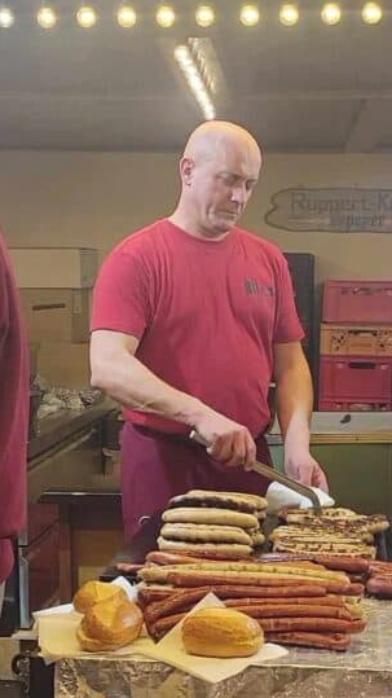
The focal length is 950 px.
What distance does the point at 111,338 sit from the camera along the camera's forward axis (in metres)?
2.39

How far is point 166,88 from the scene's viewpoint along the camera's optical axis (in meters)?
2.89

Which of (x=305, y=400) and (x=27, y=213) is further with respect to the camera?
(x=27, y=213)

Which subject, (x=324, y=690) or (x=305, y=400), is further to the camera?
(x=305, y=400)

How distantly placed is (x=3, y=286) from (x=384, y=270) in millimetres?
1829

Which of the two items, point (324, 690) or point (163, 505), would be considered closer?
point (324, 690)

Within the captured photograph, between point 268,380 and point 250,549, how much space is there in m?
0.98

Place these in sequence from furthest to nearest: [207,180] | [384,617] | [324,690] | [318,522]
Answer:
[207,180]
[318,522]
[384,617]
[324,690]

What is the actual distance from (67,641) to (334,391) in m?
1.87

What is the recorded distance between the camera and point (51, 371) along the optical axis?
3096 millimetres

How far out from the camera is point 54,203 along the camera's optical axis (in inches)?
120

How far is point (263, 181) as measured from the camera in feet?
9.66

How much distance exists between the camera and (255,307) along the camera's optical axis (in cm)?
256

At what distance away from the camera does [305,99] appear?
286 cm

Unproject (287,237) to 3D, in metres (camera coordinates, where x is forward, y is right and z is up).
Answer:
(2.93, 0.28, 0.34)

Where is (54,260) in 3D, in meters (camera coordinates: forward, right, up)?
(3.04, -0.44, 0.27)

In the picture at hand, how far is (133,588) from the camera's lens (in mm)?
1447

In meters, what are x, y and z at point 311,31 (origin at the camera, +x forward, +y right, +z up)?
(2.67, 0.32, 0.86)

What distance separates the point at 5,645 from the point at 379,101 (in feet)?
6.86

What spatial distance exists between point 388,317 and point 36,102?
126 cm

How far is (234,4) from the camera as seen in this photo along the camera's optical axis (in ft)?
8.51

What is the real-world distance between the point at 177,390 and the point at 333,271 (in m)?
0.81

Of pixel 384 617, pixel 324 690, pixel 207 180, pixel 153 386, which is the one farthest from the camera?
pixel 207 180
